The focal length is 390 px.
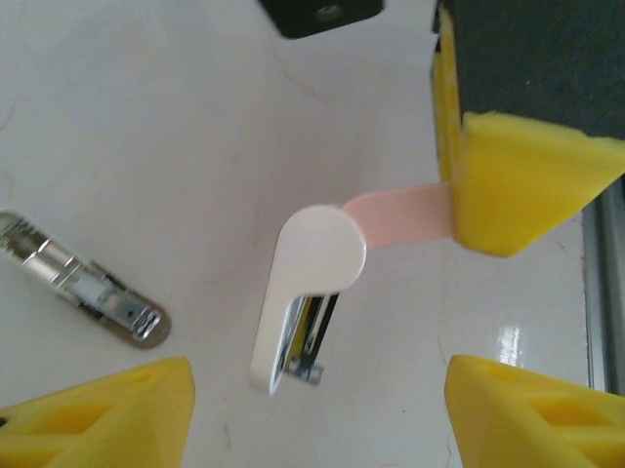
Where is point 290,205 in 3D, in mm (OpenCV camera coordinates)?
(-17, -21, 285)

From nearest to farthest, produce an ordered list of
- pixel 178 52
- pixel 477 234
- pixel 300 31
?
pixel 477 234 < pixel 300 31 < pixel 178 52

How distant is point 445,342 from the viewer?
0.755 feet

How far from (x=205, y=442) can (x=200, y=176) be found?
0.19 metres

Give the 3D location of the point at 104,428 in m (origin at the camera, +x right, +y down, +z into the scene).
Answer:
(-0.033, 0.031, 0.061)

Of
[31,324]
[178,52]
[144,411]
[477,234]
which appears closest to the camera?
[144,411]

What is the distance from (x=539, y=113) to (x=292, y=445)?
19.1cm

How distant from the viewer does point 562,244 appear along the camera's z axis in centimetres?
26.8

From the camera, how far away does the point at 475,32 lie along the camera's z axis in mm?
81

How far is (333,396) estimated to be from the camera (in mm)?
213

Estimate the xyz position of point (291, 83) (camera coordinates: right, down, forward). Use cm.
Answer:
(-2.0, -14.2, 36.3)

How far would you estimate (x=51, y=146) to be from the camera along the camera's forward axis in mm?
317

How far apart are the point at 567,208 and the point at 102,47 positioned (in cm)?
45.7

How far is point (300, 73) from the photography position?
1.219 feet

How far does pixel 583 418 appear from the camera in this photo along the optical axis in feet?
0.22

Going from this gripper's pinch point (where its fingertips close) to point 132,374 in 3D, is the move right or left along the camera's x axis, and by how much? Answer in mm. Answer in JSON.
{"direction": "left", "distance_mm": 40}

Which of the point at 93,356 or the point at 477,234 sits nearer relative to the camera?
the point at 477,234

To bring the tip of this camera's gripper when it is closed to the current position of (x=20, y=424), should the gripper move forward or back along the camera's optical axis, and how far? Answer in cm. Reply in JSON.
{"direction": "back", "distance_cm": 3.1}

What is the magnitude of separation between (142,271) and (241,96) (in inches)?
7.38

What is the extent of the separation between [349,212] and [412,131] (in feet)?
0.81

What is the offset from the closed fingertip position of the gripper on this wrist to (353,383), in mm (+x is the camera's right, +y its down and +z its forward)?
(21, 50, 124)

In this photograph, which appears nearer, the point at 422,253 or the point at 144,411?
the point at 144,411

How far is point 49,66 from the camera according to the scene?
37.7 cm

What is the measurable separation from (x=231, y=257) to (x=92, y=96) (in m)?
0.23

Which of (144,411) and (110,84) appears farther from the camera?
(110,84)

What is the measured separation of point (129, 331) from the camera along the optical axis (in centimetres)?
22.1

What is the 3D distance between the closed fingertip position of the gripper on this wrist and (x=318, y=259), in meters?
0.03
